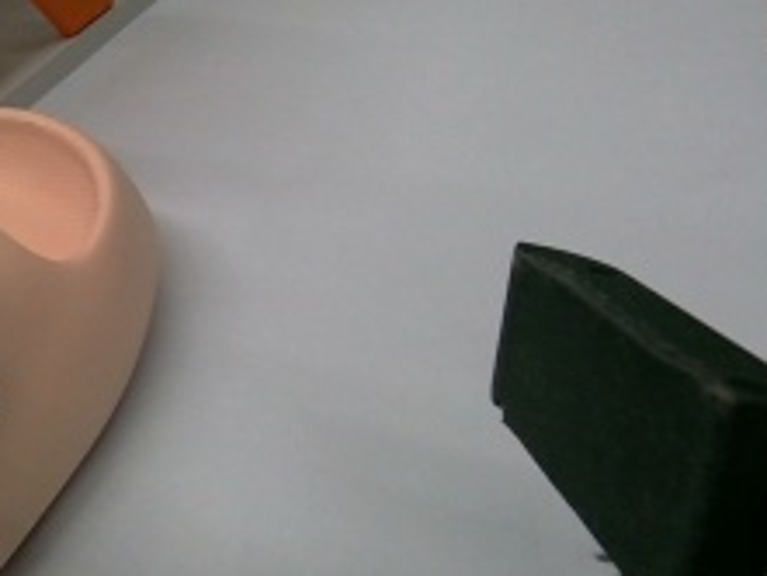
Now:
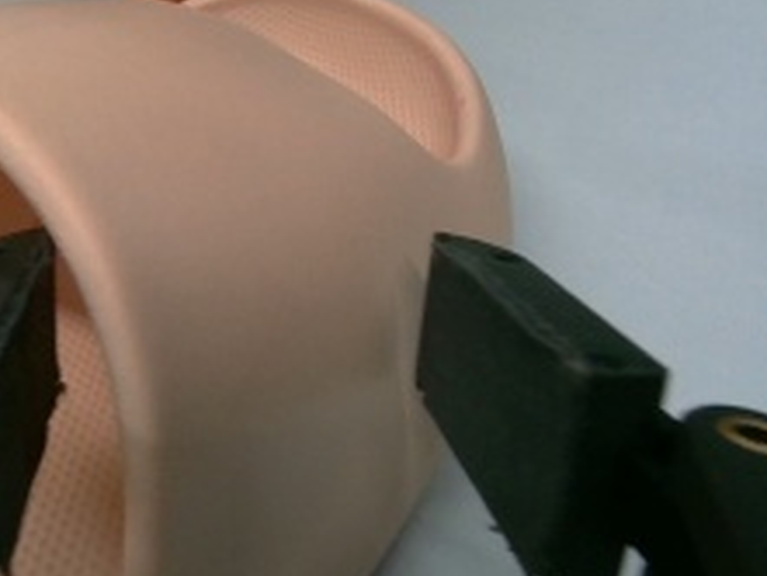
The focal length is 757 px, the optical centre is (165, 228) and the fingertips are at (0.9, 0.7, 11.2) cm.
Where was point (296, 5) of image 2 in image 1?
out of view
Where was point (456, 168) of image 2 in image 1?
[65, 264]
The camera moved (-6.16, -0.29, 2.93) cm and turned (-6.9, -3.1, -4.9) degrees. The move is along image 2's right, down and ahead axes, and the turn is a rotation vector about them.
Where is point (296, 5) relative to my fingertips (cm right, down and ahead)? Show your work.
In image 1: out of view, so can't triangulate
Estimated depth ≈ 17.8 cm
Right of the camera = (x - centre x) · depth / focal length = (296 - 165) · 17.8 / 757 = 3.1 cm
Down from the camera = (y - centre y) · depth / focal length = (5 - 228) · 17.8 / 757 = -5.2 cm
From the fingertips = (right, down, depth) - fingertips = (3.1, -5.2, 17.8) - (0.9, 0.7, 11.2) = (2.2, -5.9, 6.6) cm
Between the fingers? no
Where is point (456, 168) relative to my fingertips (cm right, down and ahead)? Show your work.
In image 1: (65, 264)
Lens distortion: small
Corrected for the turn = (65, 264) rotated by (6.9, 3.1, 4.9) degrees = (107, 166)
Parallax in x = 107 - 456 = -349 px
Pixels from centre = 107 - 165 = -58 px
Depth = (focal length · move right - pixels from centre · move ahead) / parallax = (757 · (-6.16) - (-58) · 2.93) / (-349) = (-4663.12 - (-169.94)) / (-349) = -4493.18 / (-349) = 12.9 cm
Right of the camera = (x - centre x) · depth / focal length = (456 - 165) · 12.9 / 757 = 5.0 cm
Down from the camera = (y - centre y) · depth / focal length = (168 - 228) · 12.9 / 757 = -1.0 cm
From the fingertips = (right, down, depth) - fingertips = (5.0, -1.0, 12.9) - (0.9, 0.7, 11.2) = (4.1, -1.7, 1.7) cm
Between the fingers? no
